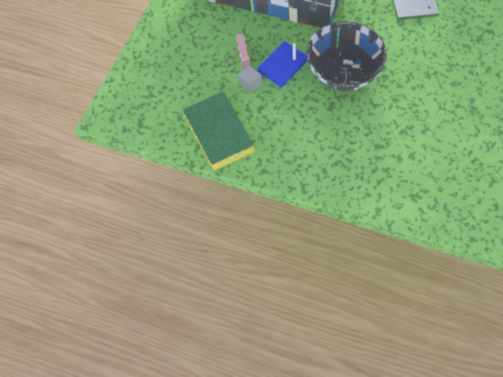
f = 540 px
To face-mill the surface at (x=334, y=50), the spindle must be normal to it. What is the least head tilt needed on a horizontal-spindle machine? 35°
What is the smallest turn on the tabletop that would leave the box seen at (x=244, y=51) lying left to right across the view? 80°
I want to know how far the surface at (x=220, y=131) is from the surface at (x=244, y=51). 15.2 cm
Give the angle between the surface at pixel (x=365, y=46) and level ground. 60°
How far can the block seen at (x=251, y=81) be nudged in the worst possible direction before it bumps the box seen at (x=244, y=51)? 1.3 cm
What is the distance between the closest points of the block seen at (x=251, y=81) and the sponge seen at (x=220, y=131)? 3.7 cm
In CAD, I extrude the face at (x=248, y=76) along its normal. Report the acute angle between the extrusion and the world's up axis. 1°
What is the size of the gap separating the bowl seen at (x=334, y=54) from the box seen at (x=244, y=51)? 9.8 cm
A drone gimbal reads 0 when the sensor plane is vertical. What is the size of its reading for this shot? 65°
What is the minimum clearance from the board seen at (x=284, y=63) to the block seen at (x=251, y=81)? 1.2 cm
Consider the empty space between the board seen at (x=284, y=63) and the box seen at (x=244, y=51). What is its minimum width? 1.3 cm
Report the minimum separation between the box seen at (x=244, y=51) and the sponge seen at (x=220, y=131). 6.5 cm
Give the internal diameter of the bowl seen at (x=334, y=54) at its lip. 11.9 cm
